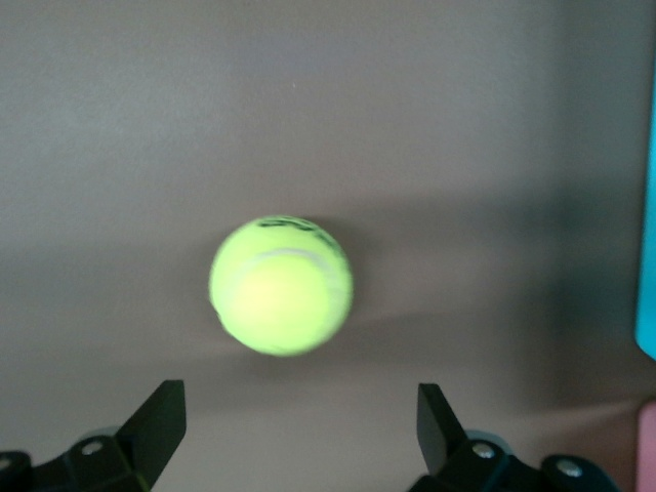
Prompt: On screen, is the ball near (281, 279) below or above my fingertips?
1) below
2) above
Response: 2

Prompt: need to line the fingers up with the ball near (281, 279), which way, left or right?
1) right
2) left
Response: 2

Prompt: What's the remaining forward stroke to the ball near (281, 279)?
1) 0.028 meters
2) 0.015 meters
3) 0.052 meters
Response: 2

